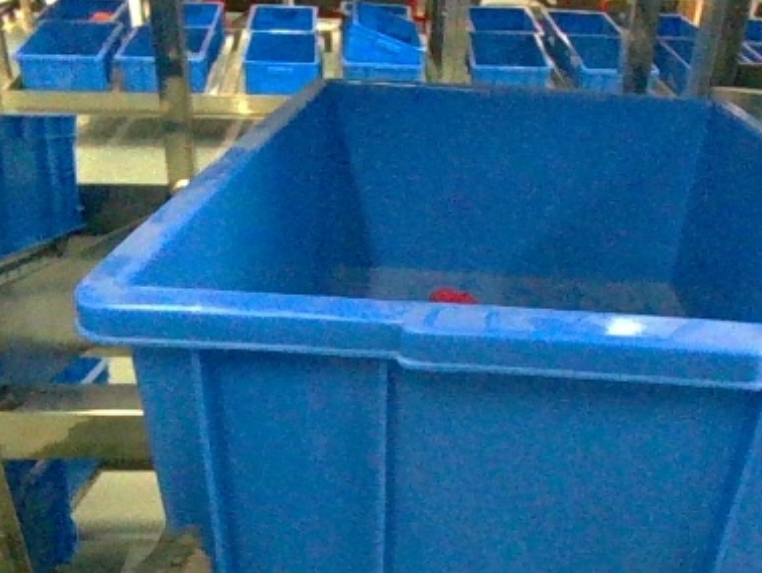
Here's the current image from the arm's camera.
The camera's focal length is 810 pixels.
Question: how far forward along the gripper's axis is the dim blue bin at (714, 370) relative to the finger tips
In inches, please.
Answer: The gripper's remaining advance to be level with the dim blue bin at (714, 370) is 5.7 in.

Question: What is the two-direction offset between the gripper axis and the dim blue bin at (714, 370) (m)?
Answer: The alignment correction needed for the dim blue bin at (714, 370) in the tool frame is 0.077 m right and 0.054 m down.

